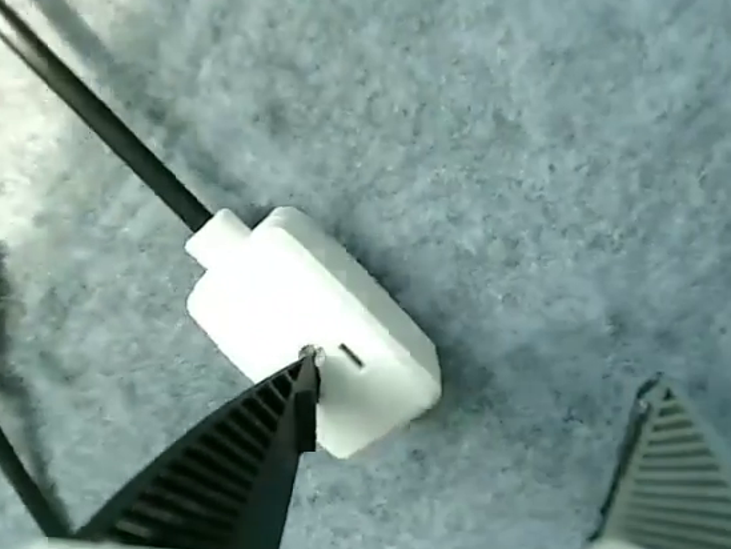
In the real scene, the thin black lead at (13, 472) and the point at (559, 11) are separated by 15.5 centimetres, point to point.
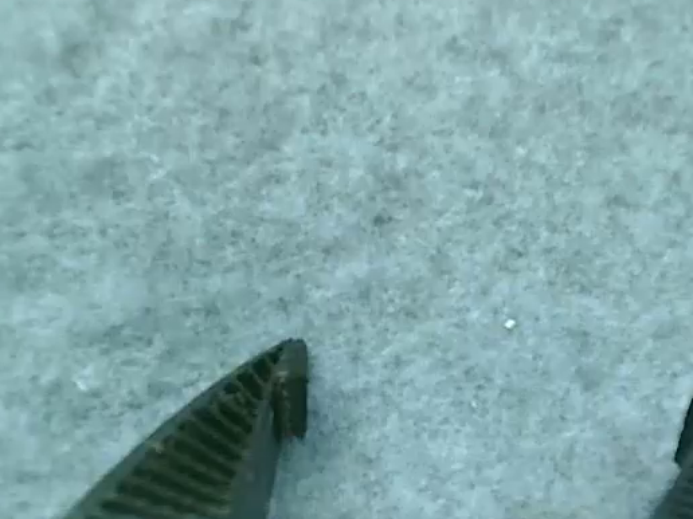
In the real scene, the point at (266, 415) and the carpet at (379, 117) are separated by 5.9 centimetres, point to point.
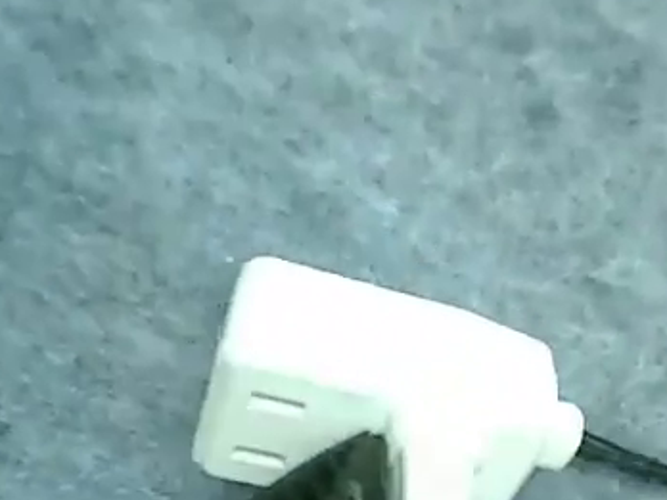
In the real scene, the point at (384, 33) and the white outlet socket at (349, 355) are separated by 4.3 centimetres, point to point.
